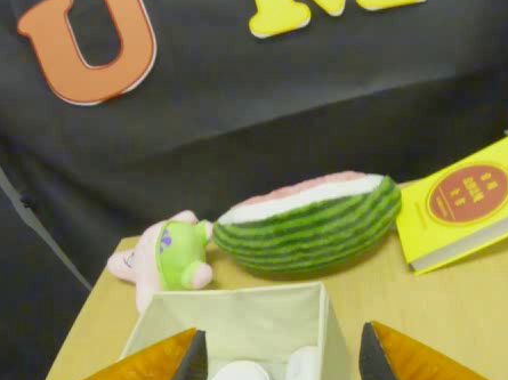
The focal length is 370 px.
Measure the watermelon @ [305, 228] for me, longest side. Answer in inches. 11.1 in
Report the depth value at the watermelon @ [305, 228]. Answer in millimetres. 513 mm
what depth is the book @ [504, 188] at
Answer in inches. 18.9 in
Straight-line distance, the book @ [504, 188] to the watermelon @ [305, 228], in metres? 0.298 m
